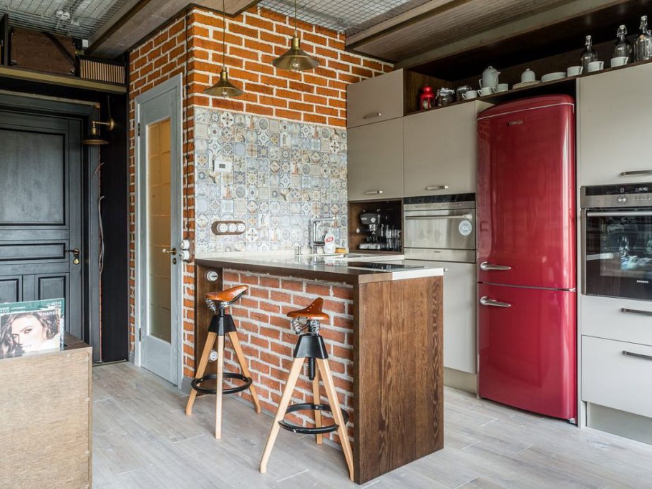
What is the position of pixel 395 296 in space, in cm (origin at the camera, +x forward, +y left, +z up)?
(252, -33, -25)

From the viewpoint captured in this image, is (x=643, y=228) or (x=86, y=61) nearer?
(x=643, y=228)

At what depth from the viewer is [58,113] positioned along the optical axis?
14.4 ft

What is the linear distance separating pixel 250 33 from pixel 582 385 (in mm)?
3193

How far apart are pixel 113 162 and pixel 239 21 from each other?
5.48ft

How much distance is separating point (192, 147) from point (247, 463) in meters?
2.08

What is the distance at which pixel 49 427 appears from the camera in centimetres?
182

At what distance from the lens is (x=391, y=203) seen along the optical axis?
14.8 feet

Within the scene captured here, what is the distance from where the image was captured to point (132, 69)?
4.32m

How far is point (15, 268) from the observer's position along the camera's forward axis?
4231 millimetres

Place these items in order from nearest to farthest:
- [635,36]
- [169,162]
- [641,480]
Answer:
1. [641,480]
2. [635,36]
3. [169,162]

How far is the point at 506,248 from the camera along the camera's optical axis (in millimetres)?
3356

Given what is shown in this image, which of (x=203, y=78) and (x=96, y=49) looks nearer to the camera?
(x=203, y=78)

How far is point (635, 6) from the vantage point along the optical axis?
2964 millimetres

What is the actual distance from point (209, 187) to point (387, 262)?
1.39 metres

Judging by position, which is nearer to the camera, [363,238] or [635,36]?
[635,36]

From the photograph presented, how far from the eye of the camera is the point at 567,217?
3064 mm

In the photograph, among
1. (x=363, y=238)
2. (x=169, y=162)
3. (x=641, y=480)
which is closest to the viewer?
(x=641, y=480)

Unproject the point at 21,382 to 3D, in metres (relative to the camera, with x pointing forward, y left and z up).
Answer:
(1.76, 1.04, -0.47)

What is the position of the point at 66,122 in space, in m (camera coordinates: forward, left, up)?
(4.46, 2.24, 1.05)

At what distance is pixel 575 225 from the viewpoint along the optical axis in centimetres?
307

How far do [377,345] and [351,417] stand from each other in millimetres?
405

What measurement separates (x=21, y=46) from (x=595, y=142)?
396 centimetres
